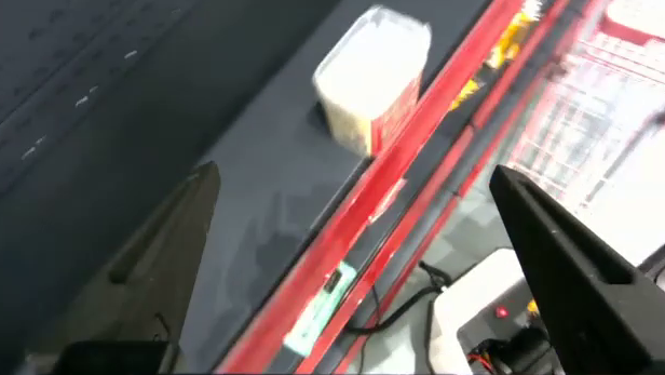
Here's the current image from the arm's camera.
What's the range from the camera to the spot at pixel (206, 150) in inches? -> 14 inches
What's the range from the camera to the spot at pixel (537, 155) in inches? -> 48 inches
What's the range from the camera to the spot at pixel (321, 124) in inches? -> 13 inches
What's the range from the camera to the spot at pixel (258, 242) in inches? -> 12 inches
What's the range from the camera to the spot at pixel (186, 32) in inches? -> 16 inches
